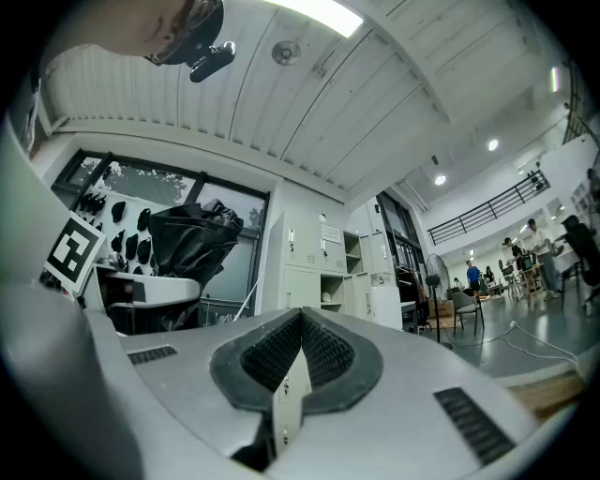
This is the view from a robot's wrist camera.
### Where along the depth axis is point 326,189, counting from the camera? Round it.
approx. 2.1 metres

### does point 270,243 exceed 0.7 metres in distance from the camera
yes

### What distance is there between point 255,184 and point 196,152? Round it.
approx. 0.9 metres

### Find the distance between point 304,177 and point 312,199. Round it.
approx. 0.3 metres

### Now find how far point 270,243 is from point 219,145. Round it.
approx. 1.4 metres

